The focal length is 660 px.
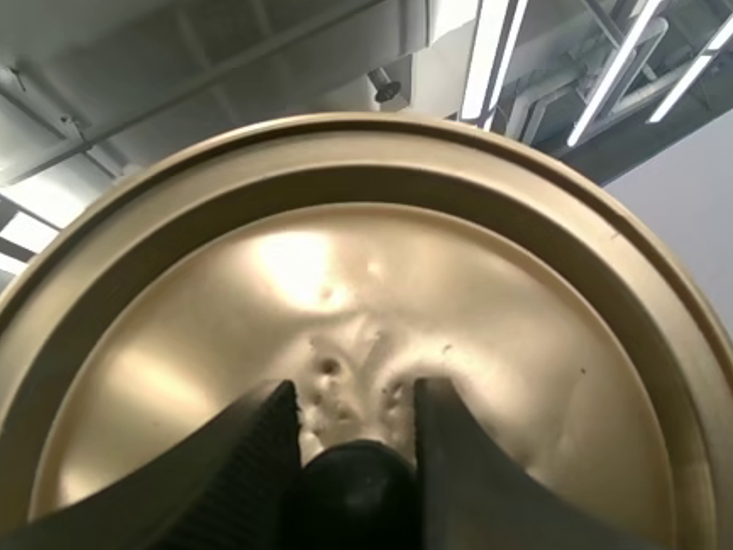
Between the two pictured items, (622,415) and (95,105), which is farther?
(95,105)

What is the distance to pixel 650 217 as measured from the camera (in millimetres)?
514

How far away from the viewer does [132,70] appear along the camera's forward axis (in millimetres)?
2034

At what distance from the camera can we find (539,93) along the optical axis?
434.8 centimetres

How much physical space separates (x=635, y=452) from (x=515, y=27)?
2630 millimetres

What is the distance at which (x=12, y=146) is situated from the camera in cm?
207.1

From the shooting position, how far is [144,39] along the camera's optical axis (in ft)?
6.418

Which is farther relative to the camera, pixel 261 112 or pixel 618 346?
pixel 261 112

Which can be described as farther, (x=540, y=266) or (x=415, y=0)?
(x=415, y=0)

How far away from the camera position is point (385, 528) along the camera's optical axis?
0.112 m

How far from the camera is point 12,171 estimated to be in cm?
216.2

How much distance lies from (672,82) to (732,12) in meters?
0.602

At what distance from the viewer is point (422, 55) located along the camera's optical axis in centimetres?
323.0

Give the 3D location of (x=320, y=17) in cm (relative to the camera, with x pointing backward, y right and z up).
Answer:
(-222.5, -15.2, 87.2)

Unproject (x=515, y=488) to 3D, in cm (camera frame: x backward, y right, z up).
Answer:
(-7.8, 1.8, -2.5)

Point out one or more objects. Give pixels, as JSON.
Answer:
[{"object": "gold lid", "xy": [540, 361]}]

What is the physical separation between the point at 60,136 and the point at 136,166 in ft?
1.122

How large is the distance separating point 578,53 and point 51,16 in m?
3.612
